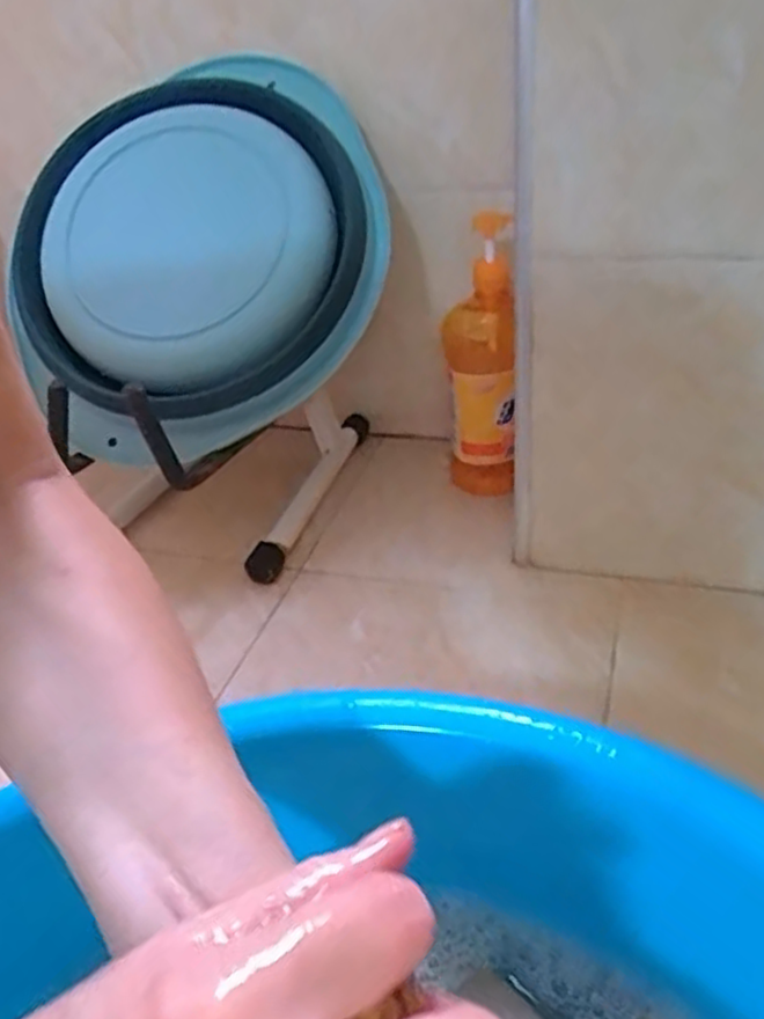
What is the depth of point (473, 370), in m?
0.78
